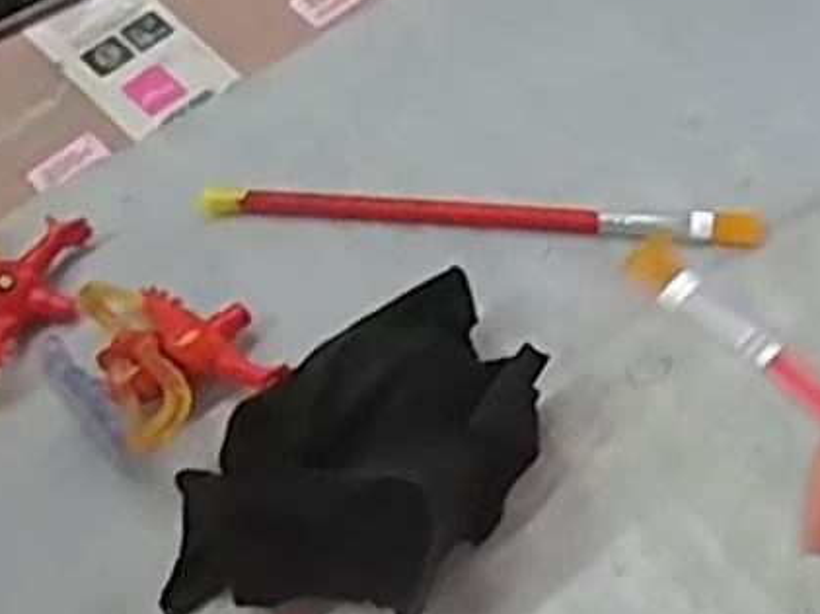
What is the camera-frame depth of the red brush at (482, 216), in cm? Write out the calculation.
Edges: (200, 202), (764, 230)
True size parallel to the image plane ≈ 15.6 cm
Size in pixels = √((764 - 200)² + (230 - 202)²) = 565 px
Focal length ≈ 1310 px
Distance from the camera = focal length × true size / size in pixels = 1310 × 15.6 / 565 = 36.2 cm
